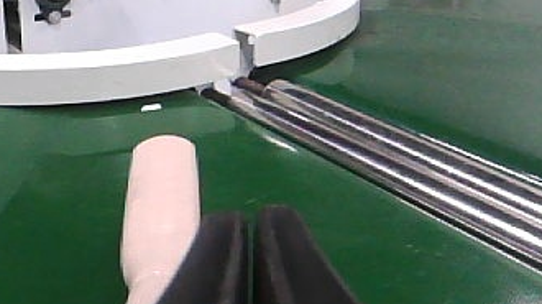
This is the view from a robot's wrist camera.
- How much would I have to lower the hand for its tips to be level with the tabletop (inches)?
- About 8 inches.
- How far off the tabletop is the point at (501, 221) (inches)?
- About 0 inches.
